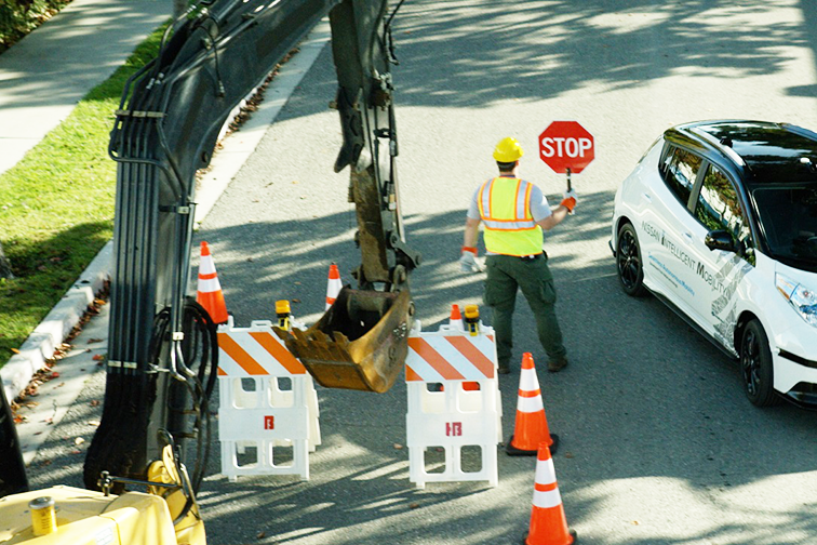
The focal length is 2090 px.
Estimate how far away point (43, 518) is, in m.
9.73
